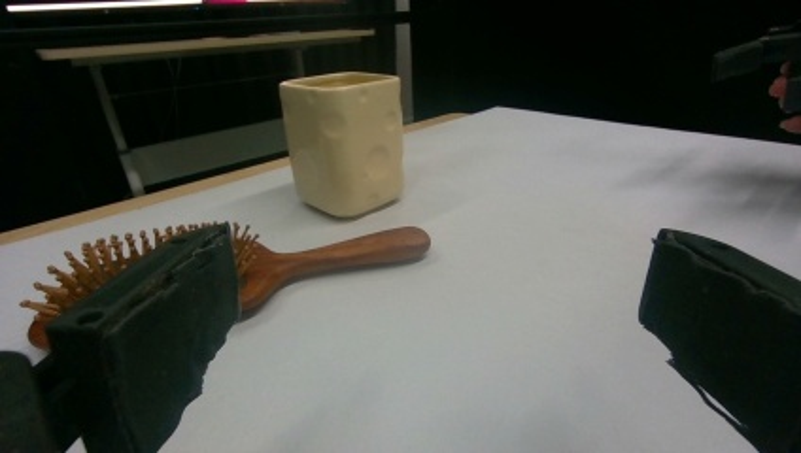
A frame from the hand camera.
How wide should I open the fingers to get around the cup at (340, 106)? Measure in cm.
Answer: About 10.0 cm.
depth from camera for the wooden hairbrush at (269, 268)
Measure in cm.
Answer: Approximately 26.0 cm.
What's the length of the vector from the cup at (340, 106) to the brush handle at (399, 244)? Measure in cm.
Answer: Around 11.5 cm, point to point.
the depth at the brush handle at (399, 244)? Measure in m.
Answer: The brush handle at (399, 244) sits about 0.283 m away.
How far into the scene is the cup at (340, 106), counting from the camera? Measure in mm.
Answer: 309 mm.
